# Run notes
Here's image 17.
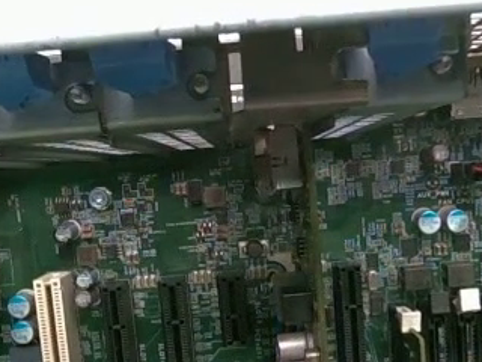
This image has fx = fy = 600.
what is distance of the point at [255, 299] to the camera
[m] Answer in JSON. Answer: {"result_m": 0.210}
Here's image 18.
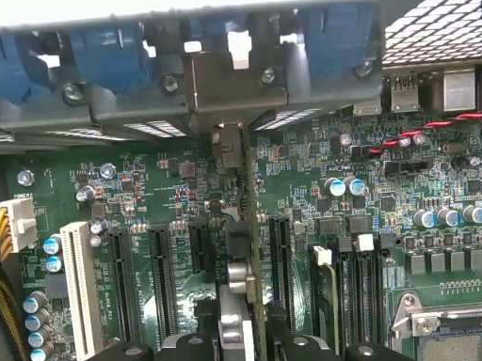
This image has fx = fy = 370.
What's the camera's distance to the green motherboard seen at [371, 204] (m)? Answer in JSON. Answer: {"result_m": 0.195}
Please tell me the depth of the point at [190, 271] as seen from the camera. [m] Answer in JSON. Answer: {"result_m": 0.191}
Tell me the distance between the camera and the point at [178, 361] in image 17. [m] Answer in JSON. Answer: {"result_m": 0.210}
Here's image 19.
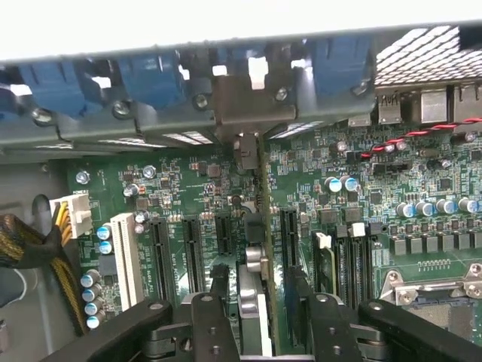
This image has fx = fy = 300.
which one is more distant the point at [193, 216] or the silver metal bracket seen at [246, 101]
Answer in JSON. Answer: {"result": "point at [193, 216]"}
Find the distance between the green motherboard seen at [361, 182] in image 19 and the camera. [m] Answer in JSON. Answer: {"result_m": 0.189}
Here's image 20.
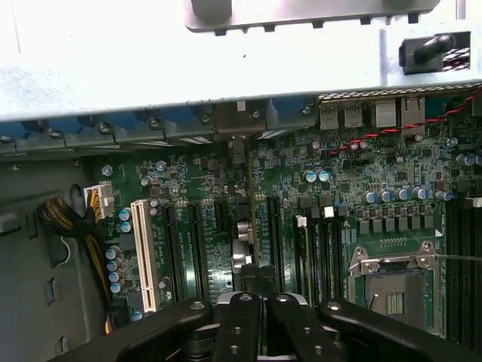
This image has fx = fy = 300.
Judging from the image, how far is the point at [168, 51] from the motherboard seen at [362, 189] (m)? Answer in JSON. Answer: {"result_m": 0.200}
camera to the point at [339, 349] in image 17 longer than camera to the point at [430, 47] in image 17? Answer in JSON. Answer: {"result": true}
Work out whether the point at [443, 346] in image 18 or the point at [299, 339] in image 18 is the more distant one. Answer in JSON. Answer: {"result": "point at [443, 346] in image 18"}
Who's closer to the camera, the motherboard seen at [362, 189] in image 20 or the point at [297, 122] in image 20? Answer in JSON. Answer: {"result": "point at [297, 122] in image 20"}
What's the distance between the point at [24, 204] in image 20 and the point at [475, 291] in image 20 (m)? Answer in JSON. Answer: {"result_m": 0.333}
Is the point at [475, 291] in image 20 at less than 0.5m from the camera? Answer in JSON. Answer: {"result": true}
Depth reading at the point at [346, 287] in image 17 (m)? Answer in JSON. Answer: {"result_m": 0.203}
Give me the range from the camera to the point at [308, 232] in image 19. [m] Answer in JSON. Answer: {"result_m": 0.190}
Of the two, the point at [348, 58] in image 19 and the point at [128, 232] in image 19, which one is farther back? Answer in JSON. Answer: {"result": "point at [128, 232] in image 19"}
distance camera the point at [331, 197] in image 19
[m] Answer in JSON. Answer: {"result_m": 0.189}
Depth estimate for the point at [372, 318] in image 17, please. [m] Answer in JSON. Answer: {"result_m": 0.210}
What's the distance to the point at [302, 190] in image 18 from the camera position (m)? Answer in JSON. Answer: {"result_m": 0.192}
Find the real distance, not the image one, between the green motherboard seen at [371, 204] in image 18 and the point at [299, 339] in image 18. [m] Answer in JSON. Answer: {"result_m": 0.106}
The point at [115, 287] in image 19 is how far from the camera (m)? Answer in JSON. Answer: {"result_m": 0.191}
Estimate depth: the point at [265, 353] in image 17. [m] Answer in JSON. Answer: {"result_m": 0.210}
